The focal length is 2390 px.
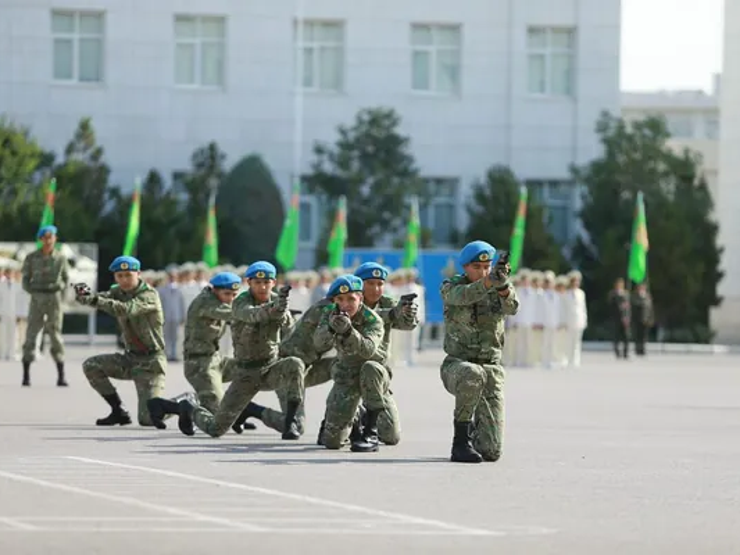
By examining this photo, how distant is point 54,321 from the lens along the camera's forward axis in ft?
99.4

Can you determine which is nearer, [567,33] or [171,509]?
[171,509]

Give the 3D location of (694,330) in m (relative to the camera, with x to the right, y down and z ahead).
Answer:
(8.68, 1.43, 63.90)

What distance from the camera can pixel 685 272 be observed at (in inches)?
2482

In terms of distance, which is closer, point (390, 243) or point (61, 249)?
point (61, 249)

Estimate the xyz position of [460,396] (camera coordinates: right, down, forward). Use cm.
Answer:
(69, 90, 1820)

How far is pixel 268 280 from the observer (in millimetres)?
20770

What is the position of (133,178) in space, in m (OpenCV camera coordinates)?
(-6.62, -2.78, 67.16)

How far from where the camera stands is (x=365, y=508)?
1434 centimetres

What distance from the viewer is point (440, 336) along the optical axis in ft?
206

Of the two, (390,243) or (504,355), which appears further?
(390,243)

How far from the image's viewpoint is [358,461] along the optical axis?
18.3m

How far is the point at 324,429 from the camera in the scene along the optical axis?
19.8 metres

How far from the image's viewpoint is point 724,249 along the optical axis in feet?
216

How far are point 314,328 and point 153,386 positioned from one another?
235 centimetres

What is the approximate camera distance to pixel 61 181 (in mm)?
61696

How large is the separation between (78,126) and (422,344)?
1387cm

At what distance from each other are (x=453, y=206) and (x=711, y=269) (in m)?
8.82

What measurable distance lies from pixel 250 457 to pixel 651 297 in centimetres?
4570

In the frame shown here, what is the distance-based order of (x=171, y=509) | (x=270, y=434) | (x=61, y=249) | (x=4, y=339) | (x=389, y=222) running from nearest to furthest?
(x=171, y=509) < (x=270, y=434) < (x=4, y=339) < (x=61, y=249) < (x=389, y=222)

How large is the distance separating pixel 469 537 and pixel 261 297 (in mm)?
8201

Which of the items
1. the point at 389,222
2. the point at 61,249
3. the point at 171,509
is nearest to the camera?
the point at 171,509

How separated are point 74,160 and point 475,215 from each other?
11008 millimetres
